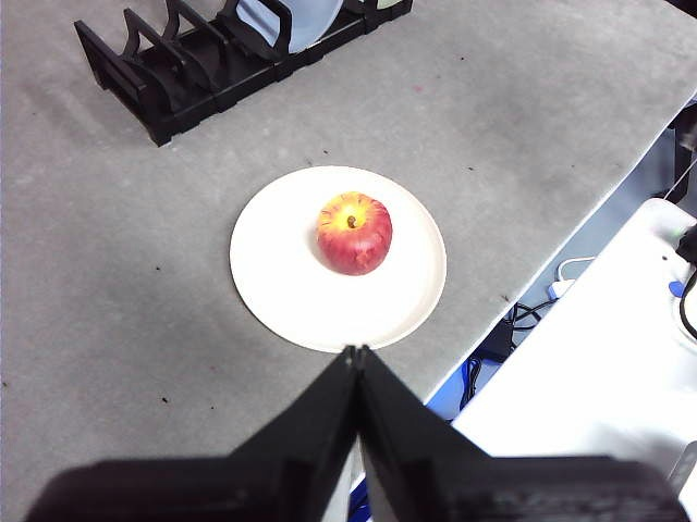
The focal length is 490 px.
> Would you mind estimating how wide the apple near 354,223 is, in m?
approximately 0.069m
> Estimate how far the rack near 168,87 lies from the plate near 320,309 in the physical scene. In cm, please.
approximately 30.3cm
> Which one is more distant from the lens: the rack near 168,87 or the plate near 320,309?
the rack
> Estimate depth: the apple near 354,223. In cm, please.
approximately 45.1cm
